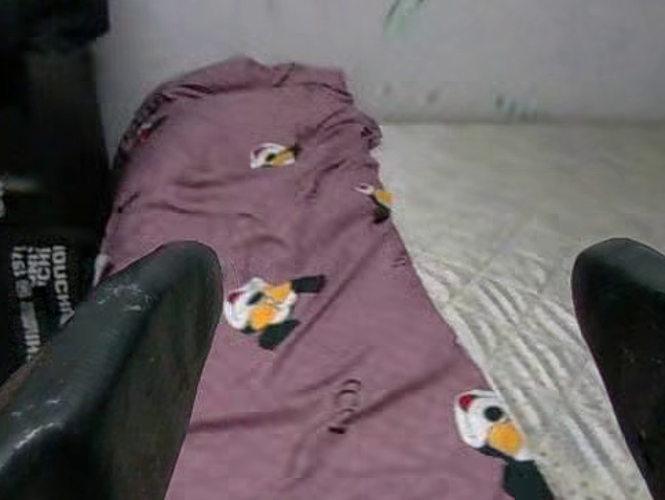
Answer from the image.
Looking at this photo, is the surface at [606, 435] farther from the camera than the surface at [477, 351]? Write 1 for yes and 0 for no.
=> 0
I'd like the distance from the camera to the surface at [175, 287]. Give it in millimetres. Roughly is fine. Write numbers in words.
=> eighty-two millimetres
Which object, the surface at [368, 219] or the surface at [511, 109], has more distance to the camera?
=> the surface at [511, 109]
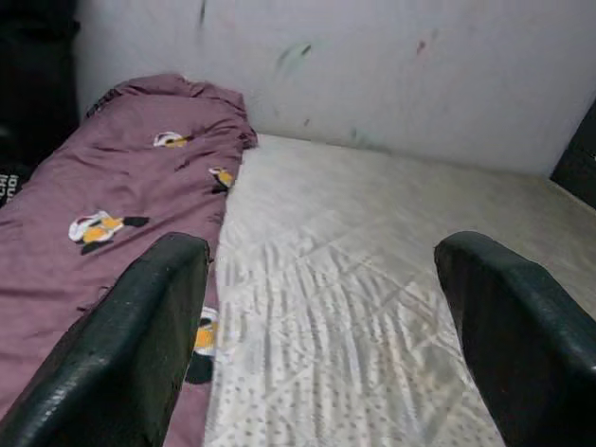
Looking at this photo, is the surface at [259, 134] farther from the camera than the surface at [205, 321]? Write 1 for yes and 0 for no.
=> 1
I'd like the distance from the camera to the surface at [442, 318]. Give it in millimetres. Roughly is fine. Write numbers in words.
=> seven hundred twelve millimetres
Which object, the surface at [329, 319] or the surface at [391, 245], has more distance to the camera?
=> the surface at [391, 245]
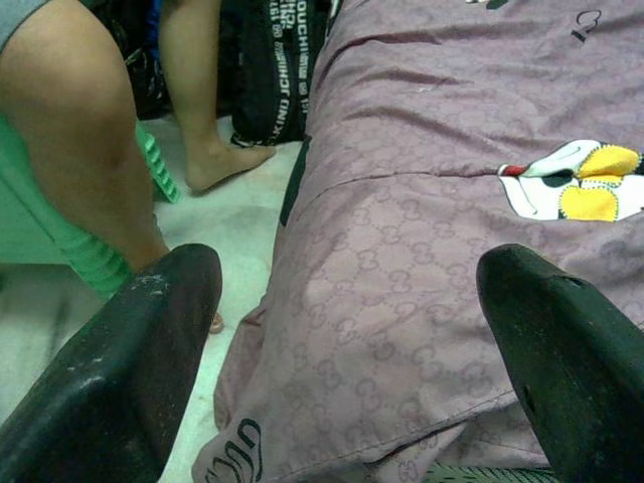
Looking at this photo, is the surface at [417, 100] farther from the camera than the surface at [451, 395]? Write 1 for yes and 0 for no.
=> 1
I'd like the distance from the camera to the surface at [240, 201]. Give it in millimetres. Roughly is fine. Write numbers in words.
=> nine hundred nineteen millimetres
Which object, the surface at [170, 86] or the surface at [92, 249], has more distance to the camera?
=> the surface at [170, 86]
